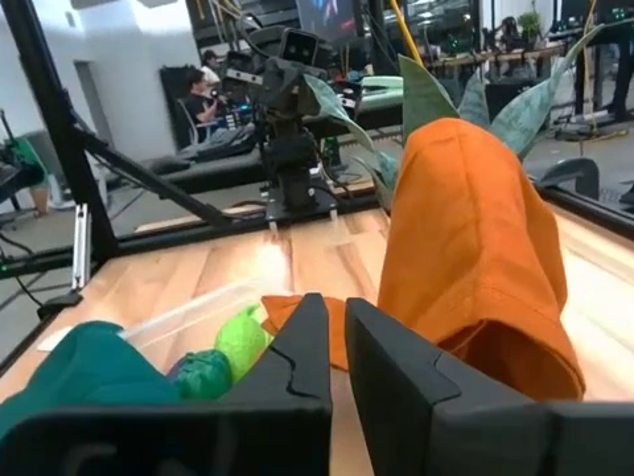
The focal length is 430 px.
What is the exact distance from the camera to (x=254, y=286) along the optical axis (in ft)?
1.842

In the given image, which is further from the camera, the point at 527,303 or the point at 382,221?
the point at 382,221

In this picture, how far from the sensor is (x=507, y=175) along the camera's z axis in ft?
0.698

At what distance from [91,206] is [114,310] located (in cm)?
25.4

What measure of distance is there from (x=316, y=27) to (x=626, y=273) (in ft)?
3.438

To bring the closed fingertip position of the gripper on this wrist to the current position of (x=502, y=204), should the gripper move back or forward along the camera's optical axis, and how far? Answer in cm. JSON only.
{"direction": "forward", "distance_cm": 8.3}

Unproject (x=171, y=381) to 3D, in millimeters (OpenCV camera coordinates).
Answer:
(-105, 103, 298)

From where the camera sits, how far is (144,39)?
14.169ft

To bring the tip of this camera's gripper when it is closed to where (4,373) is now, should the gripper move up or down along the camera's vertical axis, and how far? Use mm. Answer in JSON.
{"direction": "down", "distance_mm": 136}

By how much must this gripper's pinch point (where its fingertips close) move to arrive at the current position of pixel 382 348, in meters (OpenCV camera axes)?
(0.008, 0.000, -0.032)

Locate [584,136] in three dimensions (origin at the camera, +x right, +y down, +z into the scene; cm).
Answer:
(249.4, -94.4, 413.5)

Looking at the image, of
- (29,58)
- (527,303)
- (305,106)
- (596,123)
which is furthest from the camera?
(596,123)

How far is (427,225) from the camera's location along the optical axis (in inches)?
8.77

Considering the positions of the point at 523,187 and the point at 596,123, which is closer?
the point at 523,187

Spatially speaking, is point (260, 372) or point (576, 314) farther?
point (576, 314)

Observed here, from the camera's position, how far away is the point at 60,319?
1.872ft

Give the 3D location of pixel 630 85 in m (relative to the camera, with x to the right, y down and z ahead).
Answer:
(2.956, -1.442, 4.208)

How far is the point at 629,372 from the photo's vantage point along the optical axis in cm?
32.9

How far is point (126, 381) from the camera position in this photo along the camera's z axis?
286 mm

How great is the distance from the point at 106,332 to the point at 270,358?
1.108ft

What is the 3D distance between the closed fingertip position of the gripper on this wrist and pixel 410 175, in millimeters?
152

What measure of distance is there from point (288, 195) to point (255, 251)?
0.452ft

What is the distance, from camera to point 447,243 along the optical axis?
0.201m

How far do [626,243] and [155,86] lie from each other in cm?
479.3

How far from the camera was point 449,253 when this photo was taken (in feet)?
0.652

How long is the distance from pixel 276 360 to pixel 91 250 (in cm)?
79.3

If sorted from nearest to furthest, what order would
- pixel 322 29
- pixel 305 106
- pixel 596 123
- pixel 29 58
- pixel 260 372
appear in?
pixel 260 372 < pixel 305 106 < pixel 29 58 < pixel 322 29 < pixel 596 123
